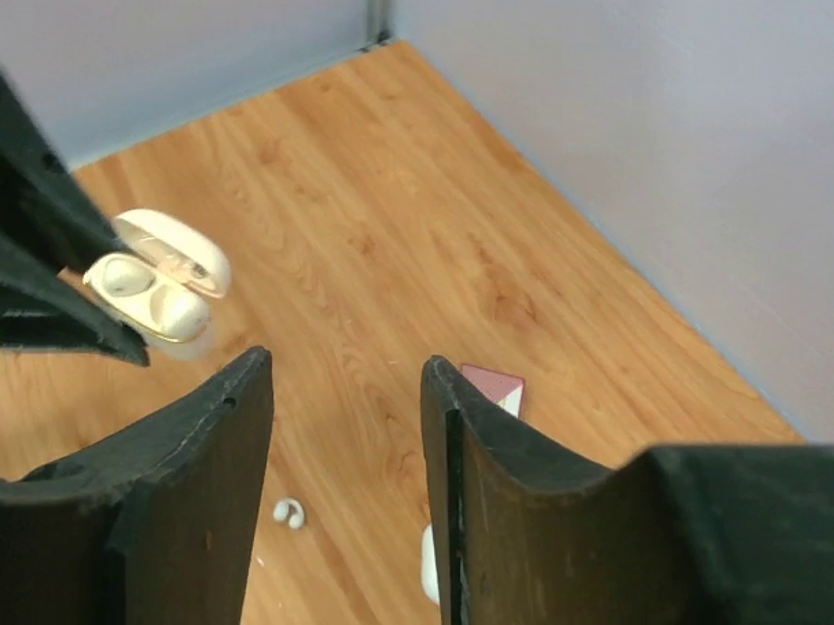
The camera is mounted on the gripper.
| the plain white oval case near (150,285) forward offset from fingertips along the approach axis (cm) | 6.0 |
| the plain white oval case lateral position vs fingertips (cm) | 7.6 left |
